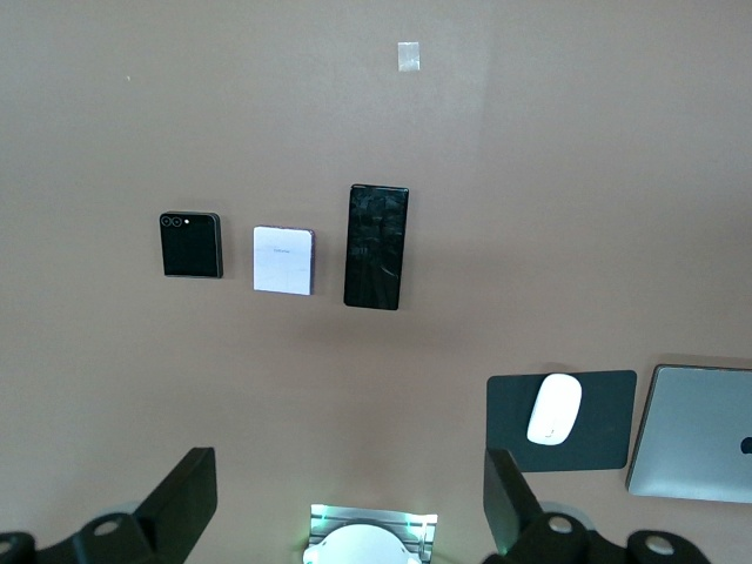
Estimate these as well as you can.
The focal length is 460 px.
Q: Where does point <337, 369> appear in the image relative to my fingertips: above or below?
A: above
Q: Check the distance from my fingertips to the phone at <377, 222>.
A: 16.8 inches
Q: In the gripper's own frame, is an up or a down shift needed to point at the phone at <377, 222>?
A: up
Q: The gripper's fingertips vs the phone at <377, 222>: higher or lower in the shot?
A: lower
